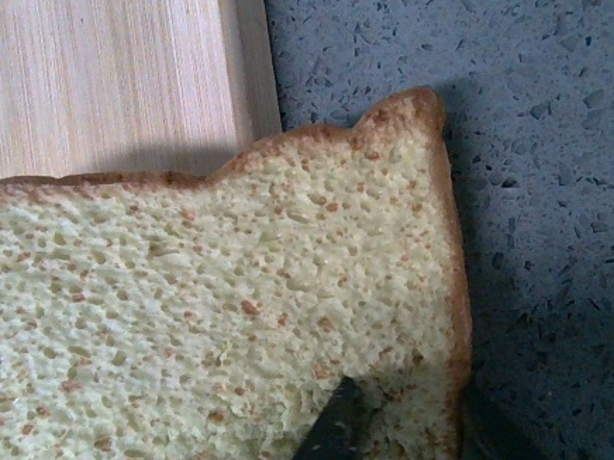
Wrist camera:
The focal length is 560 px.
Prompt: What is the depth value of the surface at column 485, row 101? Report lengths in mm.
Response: 103

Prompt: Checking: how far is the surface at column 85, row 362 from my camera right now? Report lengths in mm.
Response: 108

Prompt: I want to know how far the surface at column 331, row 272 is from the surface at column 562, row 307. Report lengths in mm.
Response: 42

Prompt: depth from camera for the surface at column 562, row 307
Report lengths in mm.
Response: 96

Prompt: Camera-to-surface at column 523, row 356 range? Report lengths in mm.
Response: 100

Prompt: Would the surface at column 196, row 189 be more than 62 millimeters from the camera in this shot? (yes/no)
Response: yes

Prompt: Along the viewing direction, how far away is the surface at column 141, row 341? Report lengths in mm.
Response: 106

